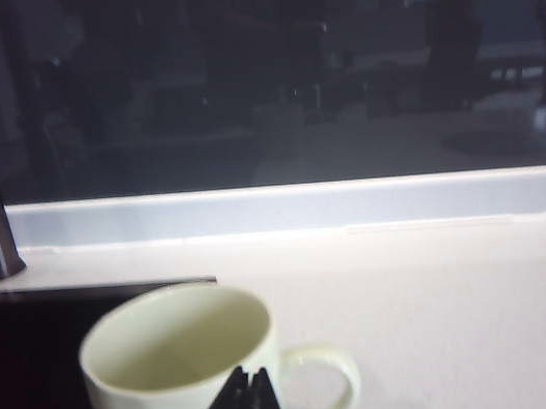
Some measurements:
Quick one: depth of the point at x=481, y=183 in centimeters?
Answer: 52.0 cm
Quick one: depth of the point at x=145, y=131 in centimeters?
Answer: 55.0 cm
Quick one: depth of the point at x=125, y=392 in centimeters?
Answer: 18.7 cm
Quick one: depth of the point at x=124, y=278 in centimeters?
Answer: 49.6 cm
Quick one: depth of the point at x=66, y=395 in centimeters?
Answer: 33.2 cm
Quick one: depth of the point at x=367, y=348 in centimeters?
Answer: 34.2 cm
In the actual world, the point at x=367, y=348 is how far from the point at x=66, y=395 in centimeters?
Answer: 21.2 cm
